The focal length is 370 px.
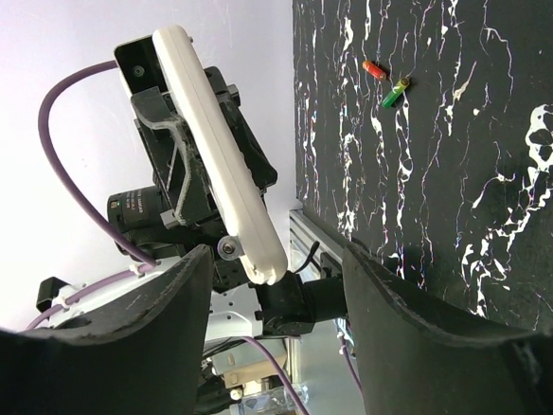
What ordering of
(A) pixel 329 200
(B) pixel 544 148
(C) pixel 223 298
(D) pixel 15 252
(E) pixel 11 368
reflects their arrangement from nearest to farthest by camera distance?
(E) pixel 11 368 < (B) pixel 544 148 < (C) pixel 223 298 < (A) pixel 329 200 < (D) pixel 15 252

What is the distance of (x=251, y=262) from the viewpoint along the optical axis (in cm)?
15.2

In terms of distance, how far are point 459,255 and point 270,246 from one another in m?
0.249

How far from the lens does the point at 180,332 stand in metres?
0.097

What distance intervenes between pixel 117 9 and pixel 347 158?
48.3 centimetres

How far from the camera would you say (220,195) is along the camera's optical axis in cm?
15.9

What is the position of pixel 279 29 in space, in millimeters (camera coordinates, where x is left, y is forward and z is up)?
(-7, 719, 346)

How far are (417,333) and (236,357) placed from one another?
1.044 metres

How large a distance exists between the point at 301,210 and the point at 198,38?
0.402 m

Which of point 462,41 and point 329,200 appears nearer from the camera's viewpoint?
point 462,41

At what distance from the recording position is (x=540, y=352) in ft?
0.131

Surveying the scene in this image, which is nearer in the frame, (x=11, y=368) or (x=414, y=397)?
(x=11, y=368)

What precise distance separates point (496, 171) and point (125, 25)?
64.8 cm

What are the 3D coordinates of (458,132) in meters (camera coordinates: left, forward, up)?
(-0.158, 0.317, 0.065)

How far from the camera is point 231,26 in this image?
697 millimetres

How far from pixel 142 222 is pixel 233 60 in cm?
49.8

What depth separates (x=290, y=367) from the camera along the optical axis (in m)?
1.026

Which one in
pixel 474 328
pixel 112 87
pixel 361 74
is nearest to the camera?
pixel 474 328

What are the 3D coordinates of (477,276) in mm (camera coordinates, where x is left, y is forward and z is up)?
(-173, 314, -59)

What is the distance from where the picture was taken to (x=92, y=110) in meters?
0.684

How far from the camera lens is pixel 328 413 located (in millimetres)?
742

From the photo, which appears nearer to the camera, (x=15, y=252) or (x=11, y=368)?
(x=11, y=368)

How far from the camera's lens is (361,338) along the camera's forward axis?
113mm
